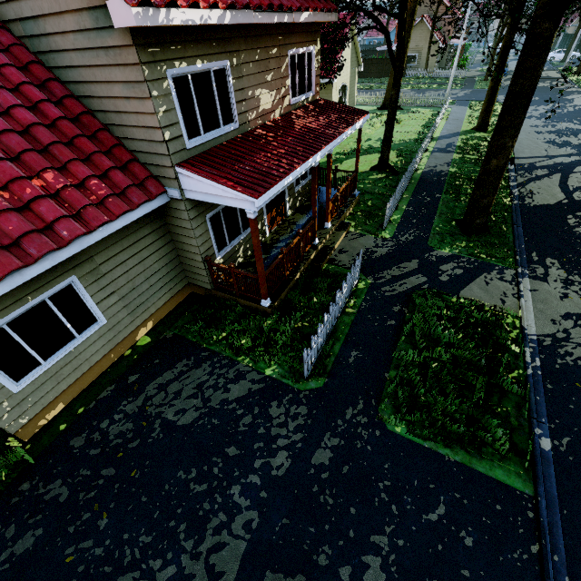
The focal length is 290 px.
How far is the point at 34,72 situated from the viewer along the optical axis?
5852 millimetres

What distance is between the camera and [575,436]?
5598 millimetres

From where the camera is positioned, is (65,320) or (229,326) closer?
(65,320)

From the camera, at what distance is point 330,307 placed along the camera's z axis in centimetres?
697

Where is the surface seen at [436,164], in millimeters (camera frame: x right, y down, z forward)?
(8143, -7026, 16234)

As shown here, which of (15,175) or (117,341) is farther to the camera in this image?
(117,341)

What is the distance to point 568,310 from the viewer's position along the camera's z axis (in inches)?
313

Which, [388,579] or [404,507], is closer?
[388,579]

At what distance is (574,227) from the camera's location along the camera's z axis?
1098cm

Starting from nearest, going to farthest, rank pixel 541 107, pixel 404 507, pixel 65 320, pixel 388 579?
pixel 388 579, pixel 404 507, pixel 65 320, pixel 541 107

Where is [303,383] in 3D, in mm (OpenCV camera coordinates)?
(299, 2113, 6598)

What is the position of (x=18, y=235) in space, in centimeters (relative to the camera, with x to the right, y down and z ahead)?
(-439, -89, 469)

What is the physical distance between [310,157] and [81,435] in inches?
318

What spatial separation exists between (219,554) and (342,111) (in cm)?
1257

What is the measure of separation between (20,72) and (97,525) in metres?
8.48

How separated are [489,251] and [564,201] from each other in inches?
236

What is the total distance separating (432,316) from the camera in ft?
26.1

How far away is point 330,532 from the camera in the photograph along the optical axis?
4.63 m

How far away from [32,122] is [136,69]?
225cm

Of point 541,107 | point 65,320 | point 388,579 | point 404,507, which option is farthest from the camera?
point 541,107

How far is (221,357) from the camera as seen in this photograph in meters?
7.15

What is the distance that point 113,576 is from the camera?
4.32 meters

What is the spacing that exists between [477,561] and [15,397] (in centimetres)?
834
